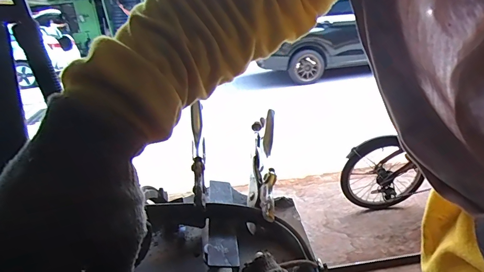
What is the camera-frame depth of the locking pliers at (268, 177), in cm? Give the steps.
Edge pixels: (268, 109), (264, 218)
Real span across the line of sight: about 12.6 cm
Span in the image = sqrt((268 - 264)^2 + (218 - 109)^2) = 109 px
Focal length: about 340 px
Distance = focal length * real span / span in the image = 340 * 12.6 / 109 = 39.3 cm
